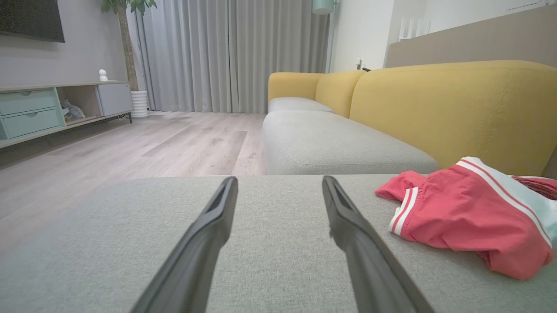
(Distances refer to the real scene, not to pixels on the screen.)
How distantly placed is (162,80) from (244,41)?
4.700 feet

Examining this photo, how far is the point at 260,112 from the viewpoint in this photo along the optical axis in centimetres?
364.8

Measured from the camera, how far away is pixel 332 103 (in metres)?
2.031

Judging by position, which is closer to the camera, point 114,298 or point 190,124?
point 114,298

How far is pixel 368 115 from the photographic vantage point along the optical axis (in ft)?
4.462

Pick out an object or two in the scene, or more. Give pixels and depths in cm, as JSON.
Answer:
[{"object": "garment", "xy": [470, 213], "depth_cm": 24.8}]

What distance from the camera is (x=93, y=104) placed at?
2047mm

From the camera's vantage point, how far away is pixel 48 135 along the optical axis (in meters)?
1.830

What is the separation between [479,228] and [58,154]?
7.456 feet

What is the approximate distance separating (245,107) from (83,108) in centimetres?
212.3

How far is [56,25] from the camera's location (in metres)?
1.756

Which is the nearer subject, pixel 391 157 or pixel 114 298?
pixel 114 298

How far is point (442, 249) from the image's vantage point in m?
0.259

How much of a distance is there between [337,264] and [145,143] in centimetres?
206.7

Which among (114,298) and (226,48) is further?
(226,48)

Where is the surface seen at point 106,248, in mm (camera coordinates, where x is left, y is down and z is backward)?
(211, 101, -253)

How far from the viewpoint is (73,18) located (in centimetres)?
202.0

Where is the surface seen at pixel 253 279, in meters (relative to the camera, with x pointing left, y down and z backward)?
(0.027, 0.117, -0.219)
